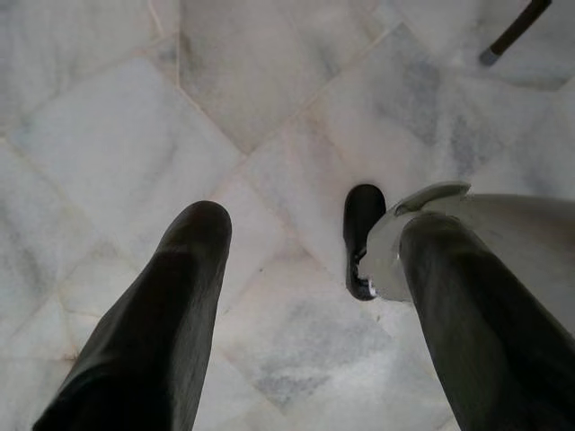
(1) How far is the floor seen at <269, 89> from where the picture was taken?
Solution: about 0.588 meters
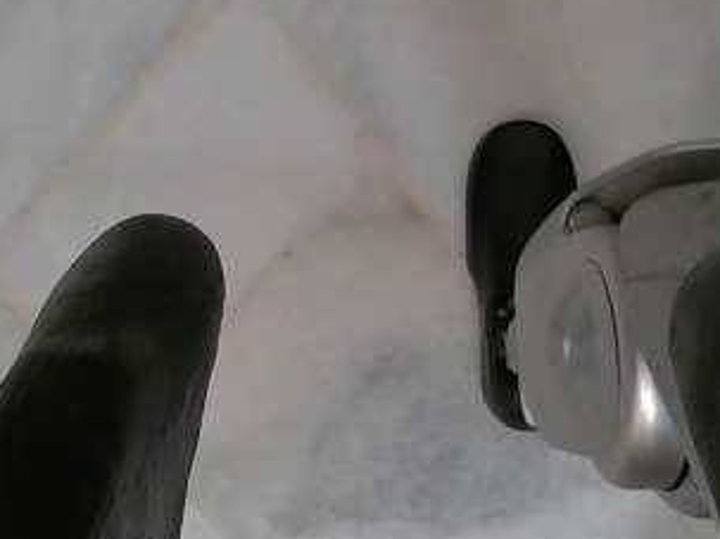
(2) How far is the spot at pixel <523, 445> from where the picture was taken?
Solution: about 0.616 meters
